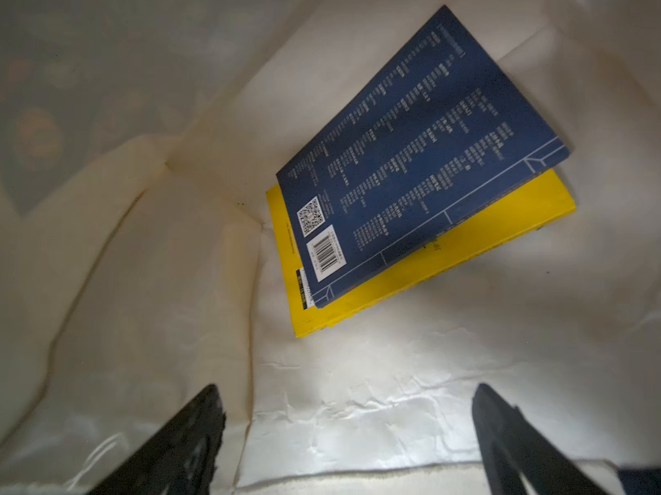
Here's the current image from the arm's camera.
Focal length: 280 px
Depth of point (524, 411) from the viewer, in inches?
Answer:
5.8 in
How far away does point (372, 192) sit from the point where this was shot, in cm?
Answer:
20.5 cm
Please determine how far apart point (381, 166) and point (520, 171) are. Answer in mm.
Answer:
86 mm
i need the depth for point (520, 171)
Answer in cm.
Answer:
15.6 cm
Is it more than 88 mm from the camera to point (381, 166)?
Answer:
yes
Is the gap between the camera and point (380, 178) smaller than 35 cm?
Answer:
yes
